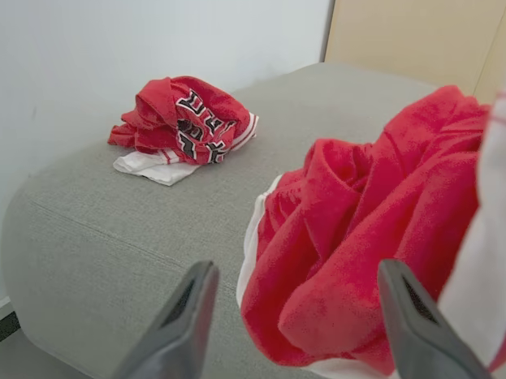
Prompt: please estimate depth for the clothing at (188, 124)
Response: 48.1 centimetres

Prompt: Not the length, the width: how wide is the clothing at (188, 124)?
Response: 10.7 centimetres

